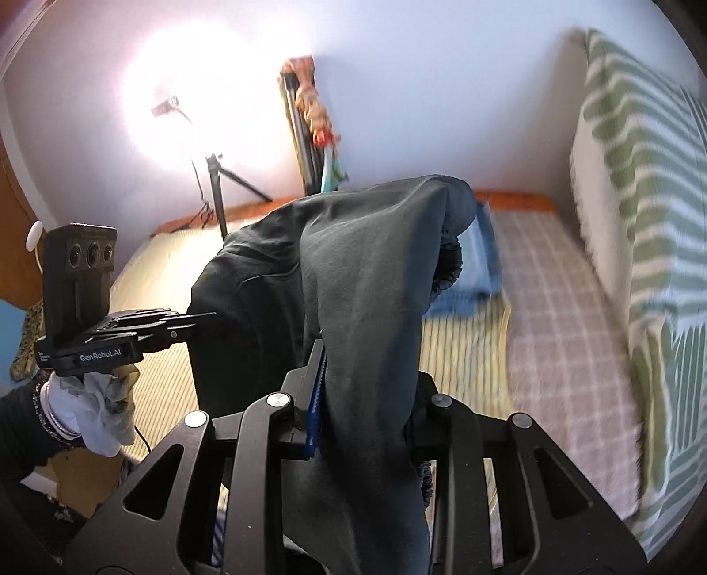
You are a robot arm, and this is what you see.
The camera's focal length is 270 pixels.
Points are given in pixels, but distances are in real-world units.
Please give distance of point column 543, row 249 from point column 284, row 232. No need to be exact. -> Around 42 centimeters
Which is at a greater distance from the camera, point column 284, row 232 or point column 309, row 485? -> Point column 284, row 232
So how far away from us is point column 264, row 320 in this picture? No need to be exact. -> Around 18 centimeters
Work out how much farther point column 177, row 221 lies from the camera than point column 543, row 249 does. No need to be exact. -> Around 32 centimeters
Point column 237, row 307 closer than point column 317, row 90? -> Yes
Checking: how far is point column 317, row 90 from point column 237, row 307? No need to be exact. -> Around 45 centimeters
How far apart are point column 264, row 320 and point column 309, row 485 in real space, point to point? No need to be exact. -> Around 13 centimeters
